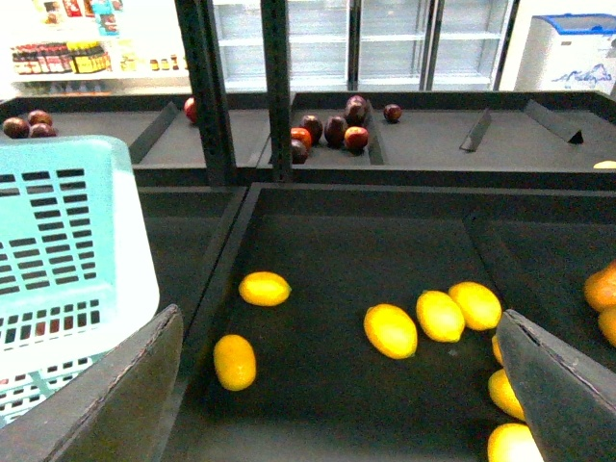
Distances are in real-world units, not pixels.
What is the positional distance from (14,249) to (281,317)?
37.4 centimetres

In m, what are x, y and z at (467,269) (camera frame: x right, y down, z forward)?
(0.301, 0.063, 0.725)

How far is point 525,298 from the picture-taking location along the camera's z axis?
62.2 cm

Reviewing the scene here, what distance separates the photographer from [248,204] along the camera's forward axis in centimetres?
82.6

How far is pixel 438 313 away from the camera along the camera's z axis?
1.866 ft

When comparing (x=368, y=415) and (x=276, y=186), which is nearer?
(x=368, y=415)

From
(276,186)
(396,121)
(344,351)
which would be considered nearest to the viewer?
(344,351)

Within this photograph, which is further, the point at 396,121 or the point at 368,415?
the point at 396,121

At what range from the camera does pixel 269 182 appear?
96.7cm

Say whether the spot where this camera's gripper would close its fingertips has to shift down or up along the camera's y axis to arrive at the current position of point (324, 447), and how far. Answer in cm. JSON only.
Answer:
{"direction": "down", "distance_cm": 23.3}

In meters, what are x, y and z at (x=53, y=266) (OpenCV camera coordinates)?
(-0.286, 0.034, 0.425)

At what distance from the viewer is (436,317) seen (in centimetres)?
56.8

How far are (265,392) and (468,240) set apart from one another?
52.7cm

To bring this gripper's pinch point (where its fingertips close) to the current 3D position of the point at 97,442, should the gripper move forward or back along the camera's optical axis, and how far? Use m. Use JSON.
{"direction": "back", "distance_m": 0.034}

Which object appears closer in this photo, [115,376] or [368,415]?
[115,376]

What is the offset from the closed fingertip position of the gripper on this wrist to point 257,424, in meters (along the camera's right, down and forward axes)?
(-0.072, 0.217, 0.382)

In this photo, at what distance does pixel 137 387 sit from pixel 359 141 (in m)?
1.154

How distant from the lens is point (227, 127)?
873 millimetres

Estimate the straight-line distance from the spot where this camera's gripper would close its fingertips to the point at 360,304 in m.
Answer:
0.569

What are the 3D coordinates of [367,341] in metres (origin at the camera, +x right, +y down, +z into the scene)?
(0.090, 0.162, 0.587)

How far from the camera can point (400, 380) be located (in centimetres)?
52.9

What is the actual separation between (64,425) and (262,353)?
0.533 metres

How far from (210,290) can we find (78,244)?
0.213 m

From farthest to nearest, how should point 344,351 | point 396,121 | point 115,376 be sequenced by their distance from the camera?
point 396,121 > point 344,351 > point 115,376

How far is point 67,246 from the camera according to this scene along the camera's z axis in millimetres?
422

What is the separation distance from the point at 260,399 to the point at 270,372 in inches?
1.69

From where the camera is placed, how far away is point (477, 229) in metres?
0.812
